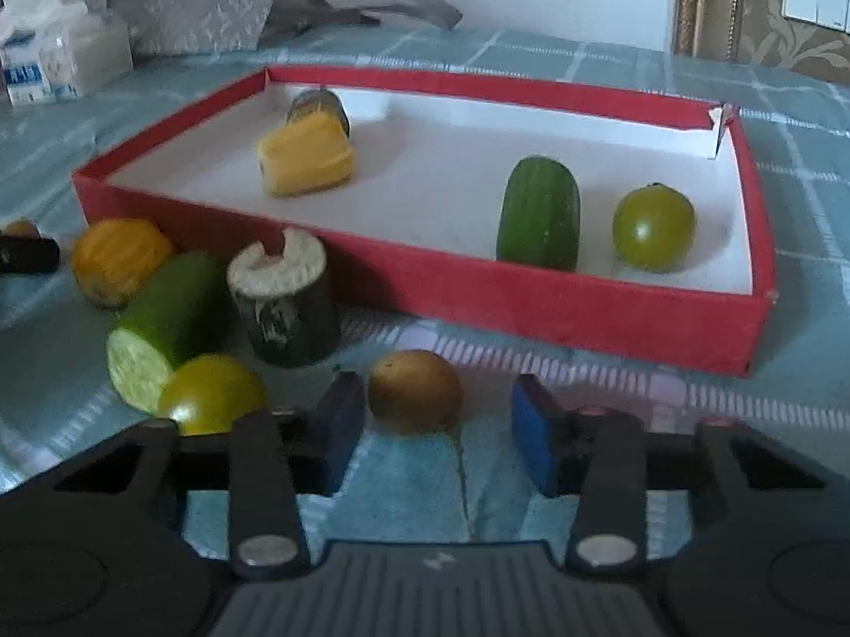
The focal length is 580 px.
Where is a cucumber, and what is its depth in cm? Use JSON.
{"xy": [538, 231], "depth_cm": 20.8}
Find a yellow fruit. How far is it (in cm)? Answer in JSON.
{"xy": [116, 255], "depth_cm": 21.8}
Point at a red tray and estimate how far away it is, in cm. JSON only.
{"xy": [190, 174], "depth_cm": 31.8}
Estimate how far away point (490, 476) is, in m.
0.15
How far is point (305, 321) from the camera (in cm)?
18.5
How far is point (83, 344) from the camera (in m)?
0.20
